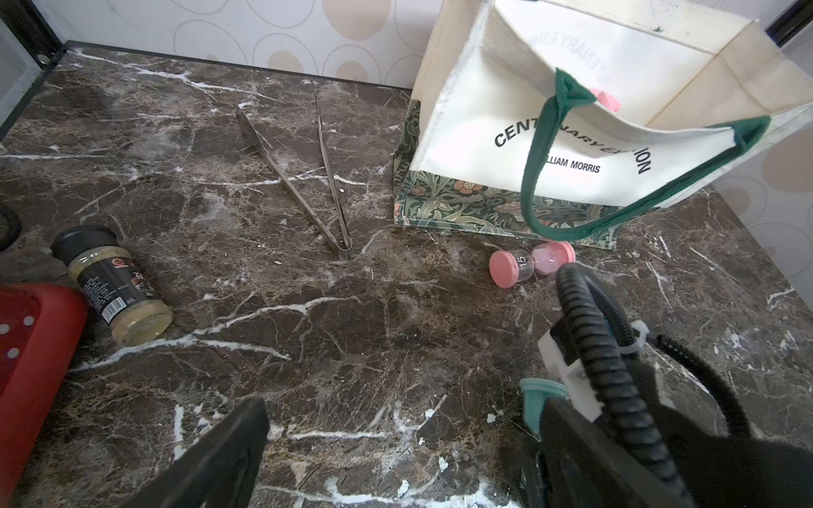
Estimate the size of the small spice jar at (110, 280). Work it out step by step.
Real size: about 11.4 cm
Endpoints: (72, 228), (153, 339)
Size in the image = sqrt((153 - 72)^2 + (339 - 228)^2) = 137 px
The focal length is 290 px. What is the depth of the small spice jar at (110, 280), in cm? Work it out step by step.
Distance from the camera = focal length * real size / size in the image = 290 * 11.4 / 137 = 24.1 cm
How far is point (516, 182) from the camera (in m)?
0.31
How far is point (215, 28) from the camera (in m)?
0.43
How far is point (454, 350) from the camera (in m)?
0.31
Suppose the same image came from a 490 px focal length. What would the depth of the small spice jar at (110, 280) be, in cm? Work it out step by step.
Distance from the camera = focal length * real size / size in the image = 490 * 11.4 / 137 = 40.8 cm
